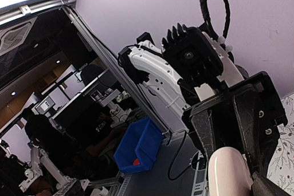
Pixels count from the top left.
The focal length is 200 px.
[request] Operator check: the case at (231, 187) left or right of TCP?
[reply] right
